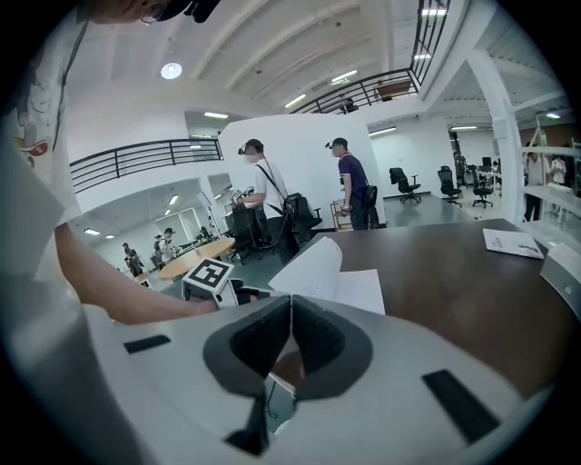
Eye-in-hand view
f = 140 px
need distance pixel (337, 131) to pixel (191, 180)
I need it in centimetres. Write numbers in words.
Four hundred eight centimetres
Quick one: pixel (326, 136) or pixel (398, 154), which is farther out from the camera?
Pixel (398, 154)
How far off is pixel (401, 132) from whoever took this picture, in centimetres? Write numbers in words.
Three hundred twenty-one centimetres
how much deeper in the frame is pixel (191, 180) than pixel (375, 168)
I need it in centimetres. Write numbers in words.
One hundred thirty-four centimetres
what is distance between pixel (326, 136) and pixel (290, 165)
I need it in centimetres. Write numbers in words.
One hundred one centimetres
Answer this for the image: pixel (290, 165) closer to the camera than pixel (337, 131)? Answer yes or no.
No
